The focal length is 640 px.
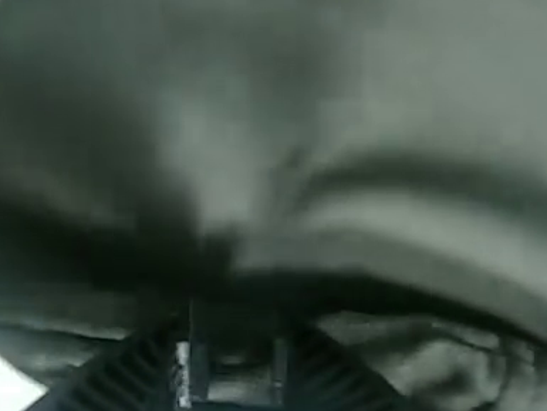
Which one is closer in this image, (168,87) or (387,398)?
(387,398)

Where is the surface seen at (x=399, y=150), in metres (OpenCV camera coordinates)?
(0.025, -0.011, 0.129)

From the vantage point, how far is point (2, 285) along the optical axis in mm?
145

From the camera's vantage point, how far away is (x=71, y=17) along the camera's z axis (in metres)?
0.118

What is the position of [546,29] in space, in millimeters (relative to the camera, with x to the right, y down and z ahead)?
(47, -30, 116)

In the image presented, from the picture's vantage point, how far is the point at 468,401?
0.509ft

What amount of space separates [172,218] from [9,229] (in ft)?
0.128

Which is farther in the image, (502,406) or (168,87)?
(502,406)

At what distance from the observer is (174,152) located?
131 millimetres

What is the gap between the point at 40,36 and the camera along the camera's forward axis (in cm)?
12.1

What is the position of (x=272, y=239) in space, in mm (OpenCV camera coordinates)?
(0, 8, 141)

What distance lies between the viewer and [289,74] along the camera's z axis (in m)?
0.123

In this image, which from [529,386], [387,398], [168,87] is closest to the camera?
[387,398]

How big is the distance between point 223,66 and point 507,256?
73 millimetres

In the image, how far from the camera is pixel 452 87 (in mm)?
122

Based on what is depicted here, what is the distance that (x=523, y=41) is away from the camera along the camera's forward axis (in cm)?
11.7

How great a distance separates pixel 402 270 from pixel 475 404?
0.133 feet

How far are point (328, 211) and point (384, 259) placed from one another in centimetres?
1.8

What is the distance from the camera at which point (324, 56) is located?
120 millimetres

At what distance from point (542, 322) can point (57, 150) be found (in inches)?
4.48

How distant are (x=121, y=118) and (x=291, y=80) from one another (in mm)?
35

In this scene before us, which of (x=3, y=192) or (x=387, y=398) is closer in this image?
(x=387, y=398)

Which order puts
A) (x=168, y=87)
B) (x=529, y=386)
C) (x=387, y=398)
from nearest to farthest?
(x=387, y=398)
(x=168, y=87)
(x=529, y=386)
